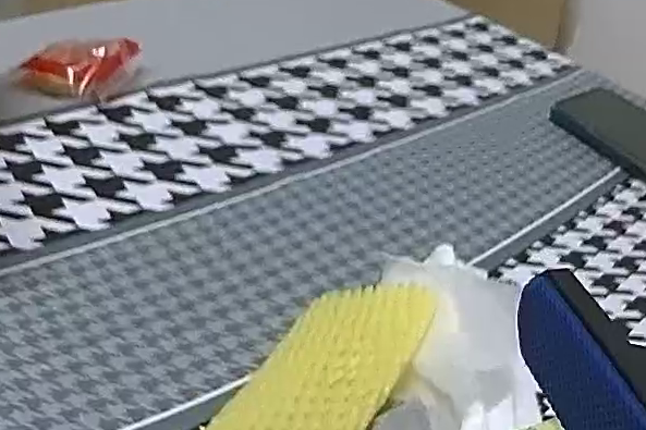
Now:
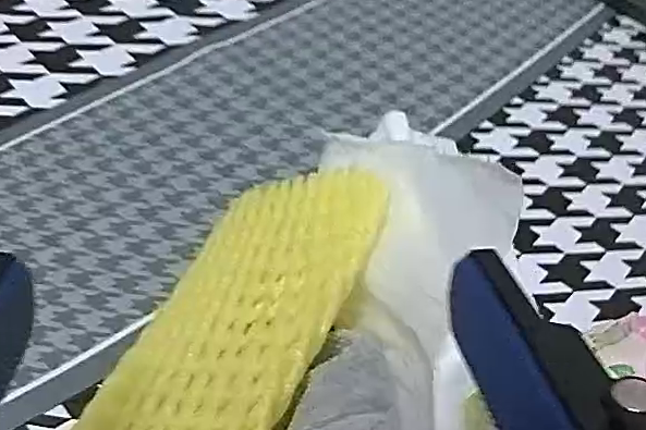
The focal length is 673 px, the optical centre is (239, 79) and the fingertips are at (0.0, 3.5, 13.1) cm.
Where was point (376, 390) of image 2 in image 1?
out of view
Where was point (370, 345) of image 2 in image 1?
[419, 404]
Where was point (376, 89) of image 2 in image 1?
[425, 226]
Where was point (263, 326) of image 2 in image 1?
[344, 384]
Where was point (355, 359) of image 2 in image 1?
[409, 409]
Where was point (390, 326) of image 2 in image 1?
[431, 394]
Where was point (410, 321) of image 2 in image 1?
[447, 390]
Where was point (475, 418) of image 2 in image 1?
out of view
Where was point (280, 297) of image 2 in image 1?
[356, 367]
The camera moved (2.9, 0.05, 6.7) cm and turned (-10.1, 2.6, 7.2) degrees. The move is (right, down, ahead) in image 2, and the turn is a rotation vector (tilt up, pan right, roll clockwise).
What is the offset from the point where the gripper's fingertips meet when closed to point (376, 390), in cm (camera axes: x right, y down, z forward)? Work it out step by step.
Match in image 1: out of view, so can't triangulate
Estimated depth: about 13.2 cm
Right of the camera: about 3.0 cm
Down from the camera: about 6.7 cm
Offset = (right, down, depth) - fingertips = (3.0, 6.7, 13.2) - (0.0, 3.5, 13.1) = (3.0, 3.2, 0.1) cm
Would closing now pinch that exact spot? no
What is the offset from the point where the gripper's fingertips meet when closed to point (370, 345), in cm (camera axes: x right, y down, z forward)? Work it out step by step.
Match in image 1: (419, 404)
Lens distortion: too large to triangulate
Estimated depth: about 14.5 cm
Right of the camera: about 3.0 cm
Down from the camera: about 6.2 cm
Offset = (right, down, depth) - fingertips = (3.0, 6.2, 14.5) - (0.0, 3.5, 13.1) = (3.0, 2.7, 1.4) cm
Would closing now pinch that exact spot? no
